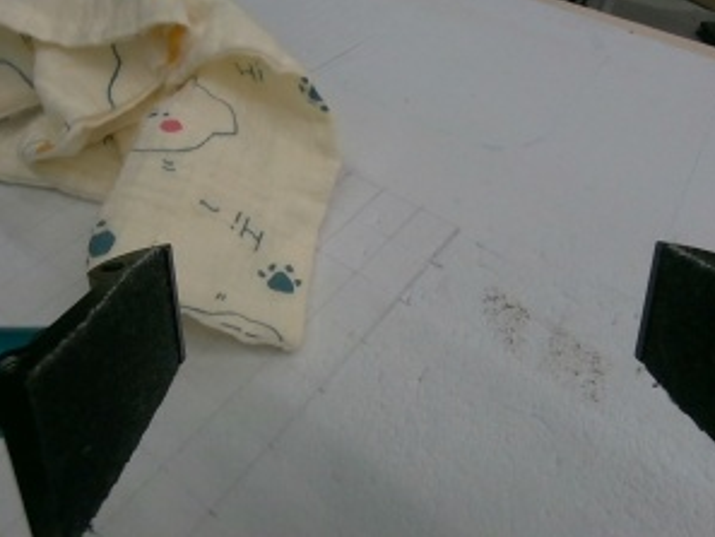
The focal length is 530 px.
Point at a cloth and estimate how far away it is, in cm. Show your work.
Position in the image: (136, 104)
Edges: (102, 201), (251, 19)
Size in pixels = √((251 − 102)² + (201 − 19)²) = 235 px
Physical size ≈ 9.8 cm
Depth = focal length × physical size / size in pixels = 530 × 9.8 / 235 = 22.1 cm
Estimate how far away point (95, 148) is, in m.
0.222
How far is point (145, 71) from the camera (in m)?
0.210
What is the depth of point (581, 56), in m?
0.342
